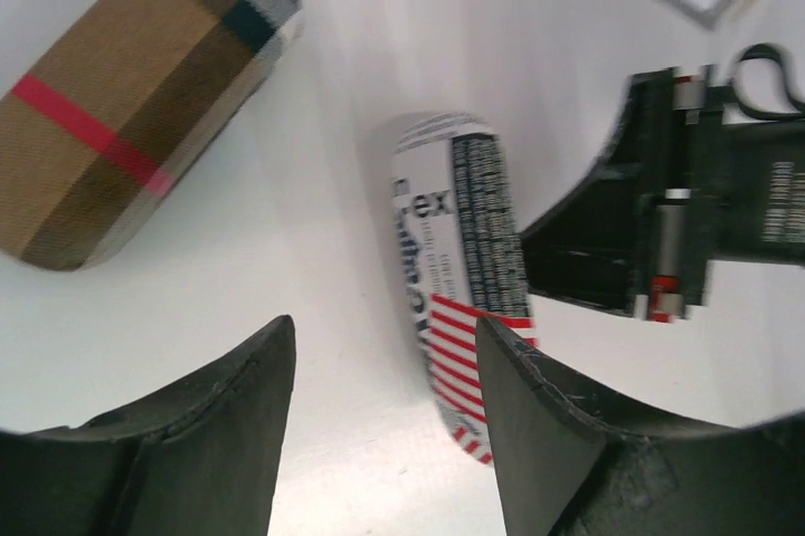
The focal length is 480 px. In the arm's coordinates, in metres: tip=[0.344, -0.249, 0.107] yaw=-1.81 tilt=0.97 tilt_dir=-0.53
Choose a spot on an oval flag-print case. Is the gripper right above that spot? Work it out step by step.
Oval flag-print case: at (458, 237)
Where the gripper would land: (312, 312)
Gap right in the image ≈ 0.044 m
Gap up in the image ≈ 0.032 m
Image right, in the arm's axes = (cos(yaw), sin(yaw)) = (cos(-1.81), sin(-1.81)) = (-0.237, -0.972)
Image up, in the arm's axes = (-sin(yaw), cos(yaw)) = (0.972, -0.237)
Move = gap right · image right + gap up · image up = 0.044 · (-0.237, -0.972) + 0.032 · (0.972, -0.237) = (0.021, -0.050) m
New position = tip + move = (0.344, -0.249) + (0.021, -0.050) = (0.365, -0.299) m
Distance to move = √(0.021² + (-0.050)²) = 0.054 m
Lined up (within 0.02 m)? 0.054 ≥ 0.02, so no
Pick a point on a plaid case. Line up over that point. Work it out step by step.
Plaid case: at (86, 144)
Where the gripper would land: (312, 312)
Gap right in the image ≈ -0.091 m
Gap up in the image ≈ 0.064 m
Image right, in the arm's axes = (cos(yaw), sin(yaw)) = (cos(-1.81), sin(-1.81)) = (-0.237, -0.972)
Image up, in the arm's axes = (-sin(yaw), cos(yaw)) = (0.972, -0.237)
Move = gap right · image right + gap up · image up = -0.091 · (-0.237, -0.972) + 0.064 · (0.972, -0.237) = (0.084, 0.073) m
New position = tip + move = (0.344, -0.249) + (0.084, 0.073) = (0.428, -0.176) m
Distance to move = √(0.084² + 0.073²) = 0.111 m
Lined up before moving (within 0.02 m)? 0.111 ≥ 0.02, so no
